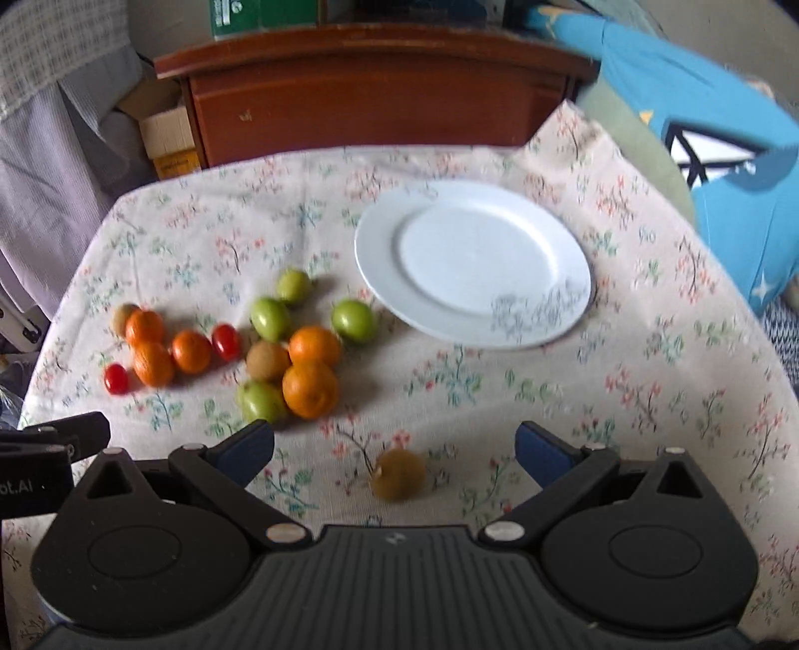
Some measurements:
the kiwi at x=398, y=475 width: 2.8 centimeters
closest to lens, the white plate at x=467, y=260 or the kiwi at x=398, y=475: the kiwi
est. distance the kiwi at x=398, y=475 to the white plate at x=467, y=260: 19.3 centimeters
